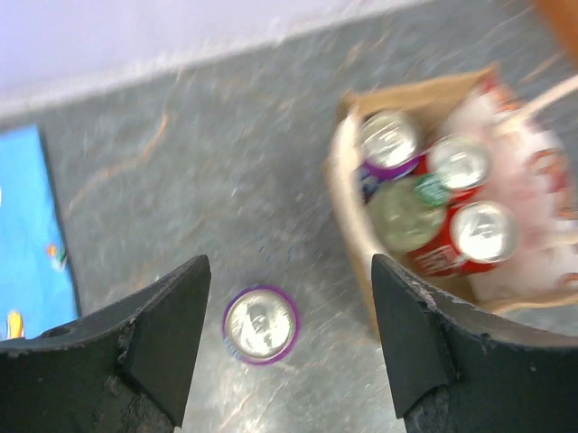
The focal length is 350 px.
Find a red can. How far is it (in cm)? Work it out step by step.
Location: (476, 238)
Edges: (456, 205), (468, 273)
Span in the image = sqrt((468 - 456)^2 + (273 - 205)^2) = 69 px
Actual span: about 6.3 cm
Depth = focal length * actual span / span in the image = 350 * 6.3 / 69 = 32.0 cm
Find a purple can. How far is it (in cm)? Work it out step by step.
Location: (262, 317)
Edges: (222, 325), (299, 325)
Span in the image = 299 - 222 = 77 px
Actual span: about 6.2 cm
Depth = focal length * actual span / span in the image = 350 * 6.2 / 77 = 28.2 cm
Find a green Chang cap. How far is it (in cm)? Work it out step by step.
Location: (432, 193)
Edges: (414, 190), (448, 190)
Span in the image = 448 - 414 = 34 px
Actual span: about 2.3 cm
Depth = focal length * actual span / span in the image = 350 * 2.3 / 34 = 23.7 cm
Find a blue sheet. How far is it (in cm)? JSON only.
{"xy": [37, 286], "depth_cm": 38.5}
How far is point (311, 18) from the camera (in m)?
0.470
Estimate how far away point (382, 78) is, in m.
0.470
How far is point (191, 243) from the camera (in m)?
0.410
